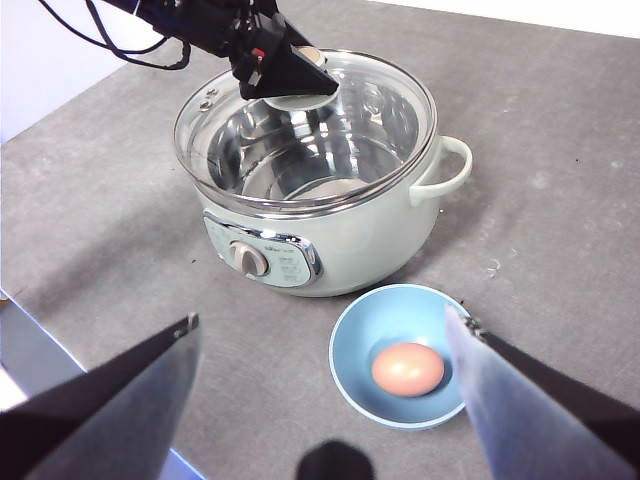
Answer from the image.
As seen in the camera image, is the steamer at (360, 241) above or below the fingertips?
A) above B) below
A

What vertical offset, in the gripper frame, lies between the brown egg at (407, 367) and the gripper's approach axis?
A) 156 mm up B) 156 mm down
B

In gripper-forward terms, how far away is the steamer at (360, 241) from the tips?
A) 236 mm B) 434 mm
A

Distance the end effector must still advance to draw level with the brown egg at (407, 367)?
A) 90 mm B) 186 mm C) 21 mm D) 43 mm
B

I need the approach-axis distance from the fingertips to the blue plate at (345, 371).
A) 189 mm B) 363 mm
A

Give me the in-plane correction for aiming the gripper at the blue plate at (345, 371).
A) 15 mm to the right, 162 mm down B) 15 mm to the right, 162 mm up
A

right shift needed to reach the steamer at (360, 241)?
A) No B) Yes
B

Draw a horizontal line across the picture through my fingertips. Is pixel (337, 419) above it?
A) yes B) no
B

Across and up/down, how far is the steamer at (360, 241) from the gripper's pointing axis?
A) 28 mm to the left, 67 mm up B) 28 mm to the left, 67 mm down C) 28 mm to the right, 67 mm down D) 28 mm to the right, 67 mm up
C

